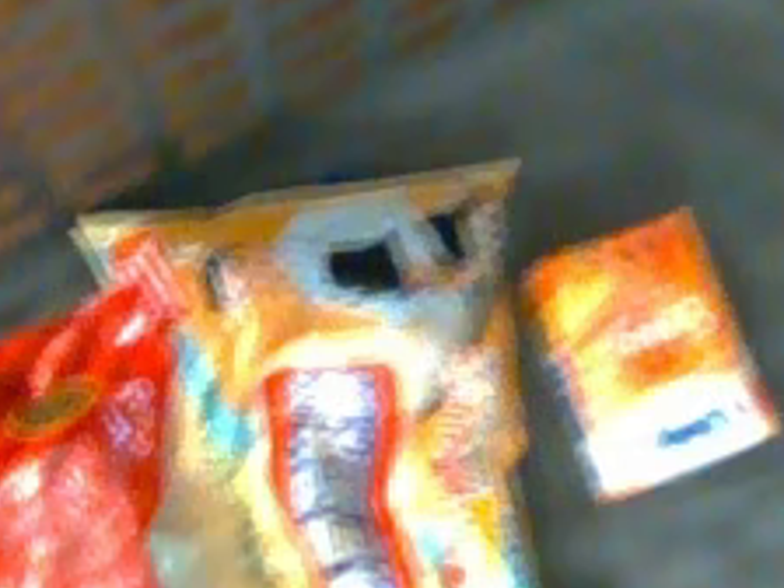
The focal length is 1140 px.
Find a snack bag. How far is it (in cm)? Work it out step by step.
Location: (628, 295)
Opposite edges: (604, 239), (692, 468)
Span in the image = sqrt((692 - 604)^2 + (468 - 239)^2) = 245 px
Actual span ≈ 7.3 cm
Distance from the camera = focal length * actual span / span in the image = 1140 * 7.3 / 245 = 34.0 cm
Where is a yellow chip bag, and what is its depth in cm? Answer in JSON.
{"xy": [348, 439], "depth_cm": 31.8}
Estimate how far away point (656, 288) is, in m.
0.342
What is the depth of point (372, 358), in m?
0.319
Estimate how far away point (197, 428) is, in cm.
33.6
